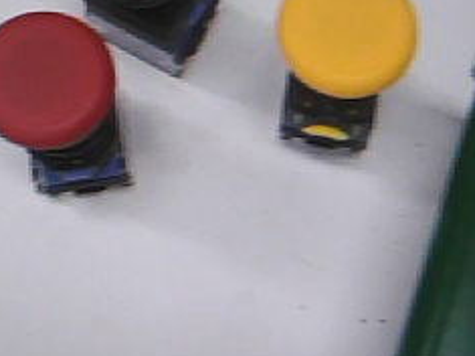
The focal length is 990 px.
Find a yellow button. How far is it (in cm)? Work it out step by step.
Position in the image: (348, 23)
Edge pixels: (279, 31), (417, 31)
Span in pixels = 417 - 279 = 138 px
True span ≈ 3.7 cm
Depth = focal length * true span / span in pixels = 990 * 3.7 / 138 = 26.5 cm
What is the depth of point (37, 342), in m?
0.316
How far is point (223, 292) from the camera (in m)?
0.319
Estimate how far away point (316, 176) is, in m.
0.330
